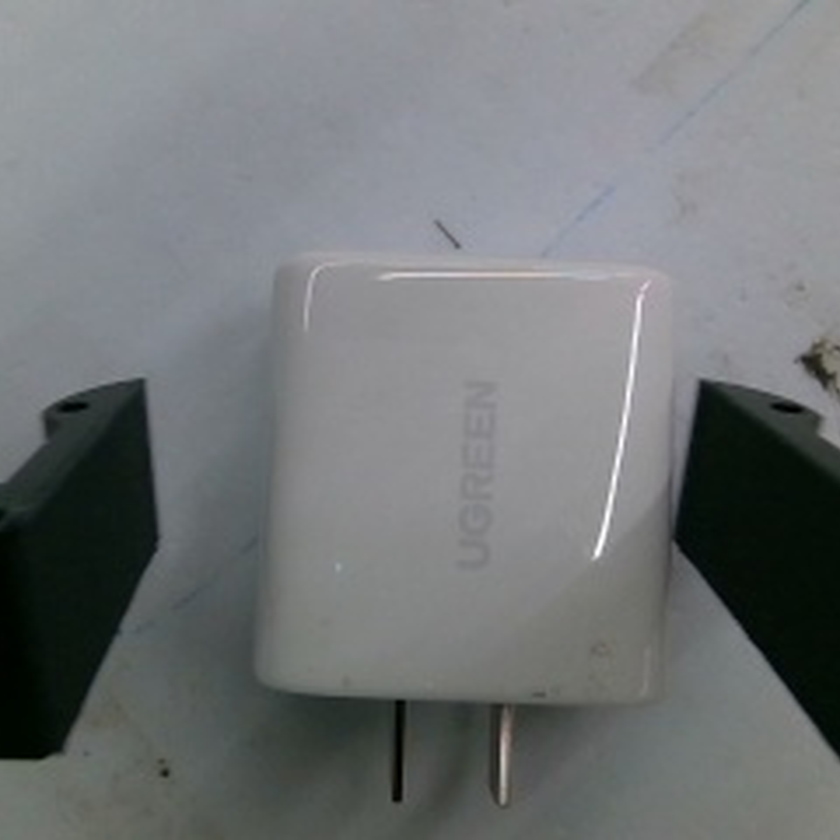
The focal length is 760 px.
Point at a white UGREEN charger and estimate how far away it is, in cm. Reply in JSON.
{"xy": [467, 568], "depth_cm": 8.1}
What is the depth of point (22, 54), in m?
0.11
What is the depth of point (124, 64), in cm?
11.4
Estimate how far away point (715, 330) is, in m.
0.11
